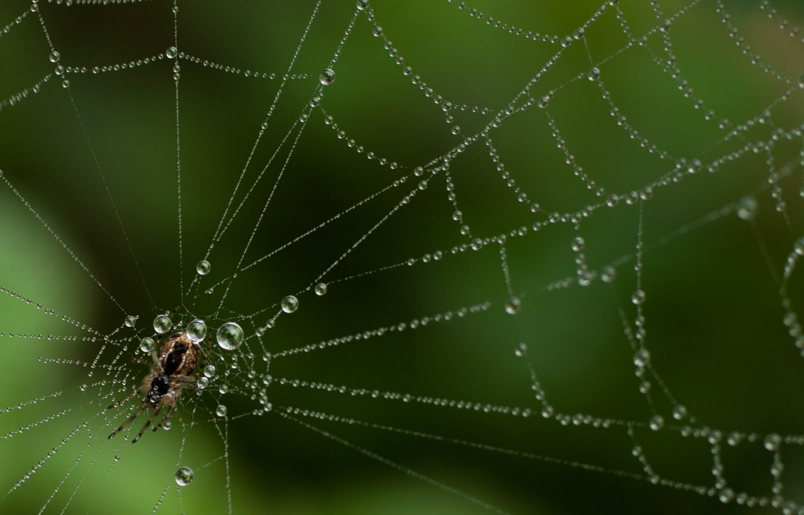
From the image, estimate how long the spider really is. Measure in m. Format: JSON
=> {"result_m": 0.011}
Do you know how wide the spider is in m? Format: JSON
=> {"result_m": 0.004}
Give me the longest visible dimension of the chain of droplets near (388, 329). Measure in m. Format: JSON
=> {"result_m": 0.018}
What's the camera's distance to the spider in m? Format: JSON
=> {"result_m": 0.060}
